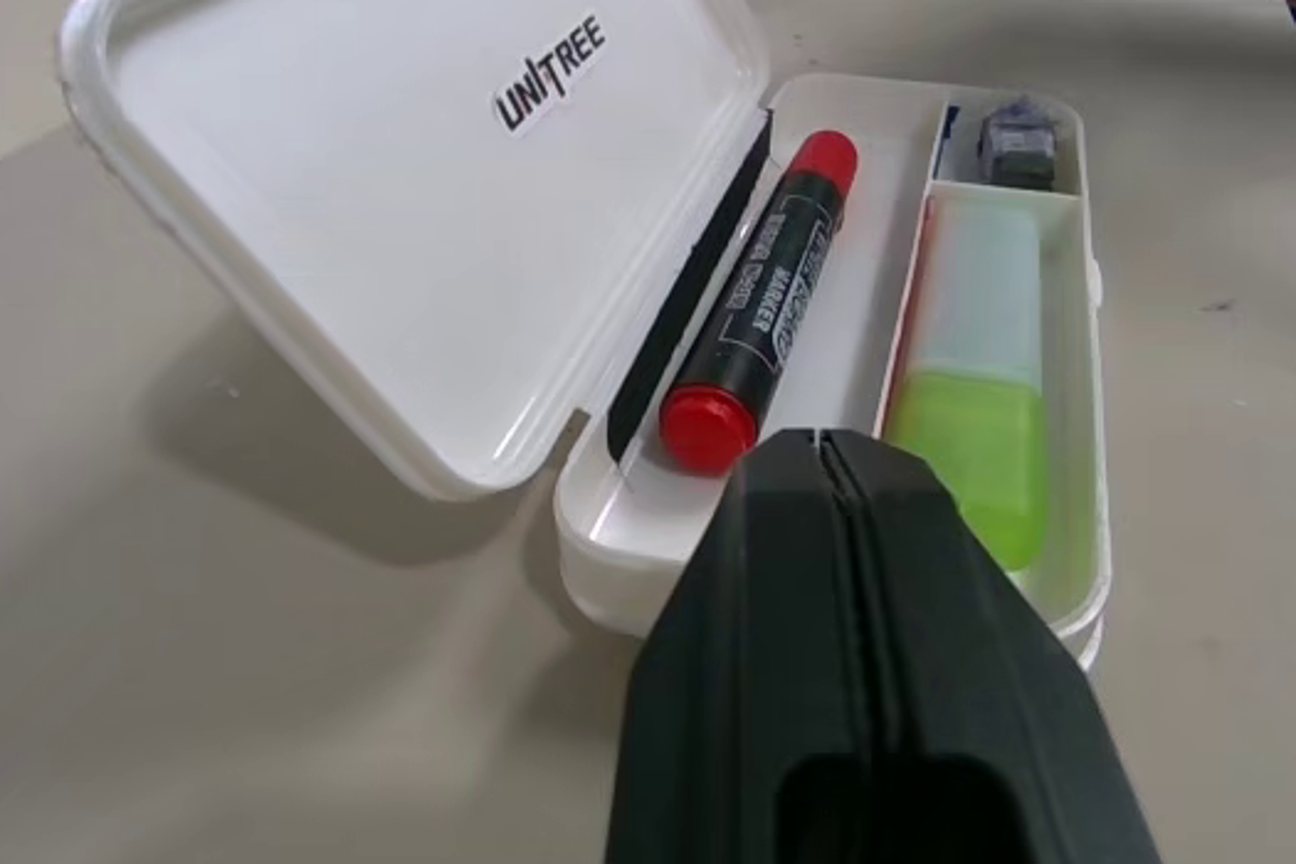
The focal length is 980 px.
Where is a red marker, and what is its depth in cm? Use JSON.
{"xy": [712, 411], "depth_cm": 19.0}
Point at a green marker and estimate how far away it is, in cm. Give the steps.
Pixel: (968, 391)
Edges: (899, 382), (1040, 382)
Size in pixels = 1040 − 899 = 141 px
True size ≈ 2.8 cm
Depth = focal length × true size / size in pixels = 980 × 2.8 / 141 = 19.5 cm
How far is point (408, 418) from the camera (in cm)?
16.5
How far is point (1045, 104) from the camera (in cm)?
29.3
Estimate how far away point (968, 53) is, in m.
0.355
